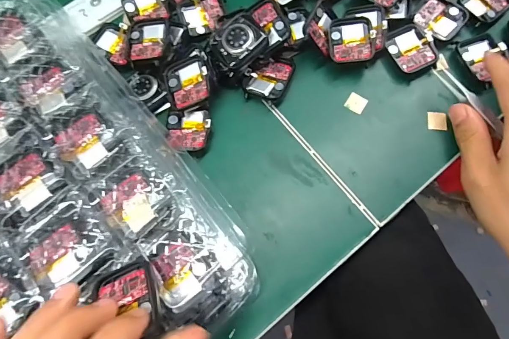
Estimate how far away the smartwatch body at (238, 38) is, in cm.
26.8
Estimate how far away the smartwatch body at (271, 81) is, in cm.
28.6
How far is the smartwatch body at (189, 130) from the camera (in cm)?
27.2
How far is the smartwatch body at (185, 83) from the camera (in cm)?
27.3
